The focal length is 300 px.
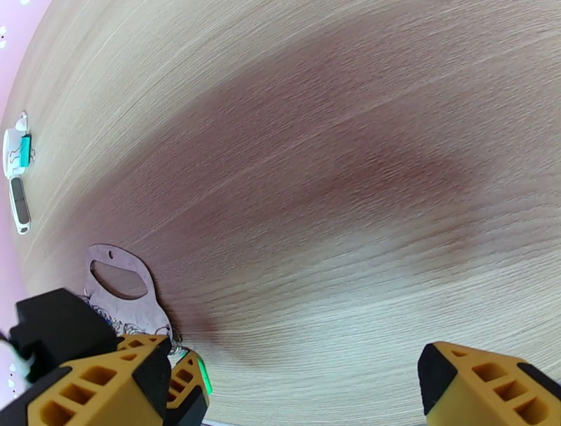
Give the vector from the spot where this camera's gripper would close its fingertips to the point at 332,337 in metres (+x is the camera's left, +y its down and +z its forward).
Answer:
(-0.022, 0.017, 0.067)

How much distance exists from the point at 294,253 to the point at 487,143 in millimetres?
112

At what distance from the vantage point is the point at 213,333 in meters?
0.20

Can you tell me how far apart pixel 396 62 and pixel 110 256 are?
270mm

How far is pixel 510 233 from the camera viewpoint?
108 mm

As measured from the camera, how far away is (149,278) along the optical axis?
212mm

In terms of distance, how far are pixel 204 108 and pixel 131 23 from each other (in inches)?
5.15

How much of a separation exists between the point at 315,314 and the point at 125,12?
287 mm

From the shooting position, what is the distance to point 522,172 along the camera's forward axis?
0.10m

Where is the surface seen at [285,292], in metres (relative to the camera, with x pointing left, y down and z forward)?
(0.003, 0.040, 0.163)

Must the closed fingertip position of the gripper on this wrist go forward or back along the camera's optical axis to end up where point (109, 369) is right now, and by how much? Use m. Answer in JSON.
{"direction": "back", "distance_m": 0.022}

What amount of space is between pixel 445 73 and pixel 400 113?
0.102ft

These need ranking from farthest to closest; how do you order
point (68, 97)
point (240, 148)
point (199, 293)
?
point (68, 97) > point (199, 293) > point (240, 148)

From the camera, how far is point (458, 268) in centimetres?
12.2

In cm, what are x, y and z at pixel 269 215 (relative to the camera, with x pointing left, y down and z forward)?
(1.1, -0.3, 15.7)

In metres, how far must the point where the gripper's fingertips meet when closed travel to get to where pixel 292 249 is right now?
0.07

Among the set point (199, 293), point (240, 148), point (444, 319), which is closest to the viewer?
point (444, 319)

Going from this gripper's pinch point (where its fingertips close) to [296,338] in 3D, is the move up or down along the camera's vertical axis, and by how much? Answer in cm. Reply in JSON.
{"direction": "down", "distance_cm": 2.2}

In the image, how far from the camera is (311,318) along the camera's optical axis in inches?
6.30

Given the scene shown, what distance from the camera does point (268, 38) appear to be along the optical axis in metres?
0.14

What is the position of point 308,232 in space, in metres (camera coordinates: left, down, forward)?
(-0.009, 0.006, 0.150)

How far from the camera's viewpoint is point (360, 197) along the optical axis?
136mm

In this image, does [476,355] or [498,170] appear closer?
[476,355]

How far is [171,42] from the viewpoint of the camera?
0.526 ft

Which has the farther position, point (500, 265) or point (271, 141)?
point (271, 141)

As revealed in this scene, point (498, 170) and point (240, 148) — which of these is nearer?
point (498, 170)

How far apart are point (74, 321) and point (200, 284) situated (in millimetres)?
107
